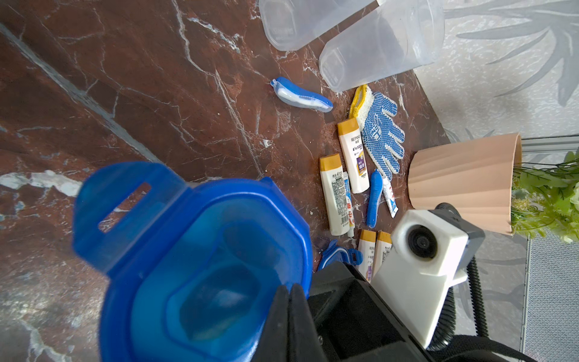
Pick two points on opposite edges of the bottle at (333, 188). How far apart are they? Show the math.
True size: about 11.8 cm
Edge pixels: (328, 155), (342, 234)
Apparent size = sqrt((342 - 328)^2 + (234 - 155)^2) = 80 px
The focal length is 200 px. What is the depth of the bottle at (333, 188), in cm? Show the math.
Depth = focal length * true size / apparent size = 200 * 11.8 / 80 = 29.5 cm
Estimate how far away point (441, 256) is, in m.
0.122
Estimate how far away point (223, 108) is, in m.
0.223
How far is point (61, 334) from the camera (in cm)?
15.3
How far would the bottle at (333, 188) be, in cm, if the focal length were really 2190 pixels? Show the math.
Depth = focal length * true size / apparent size = 2190 * 11.8 / 80 = 323.0 cm
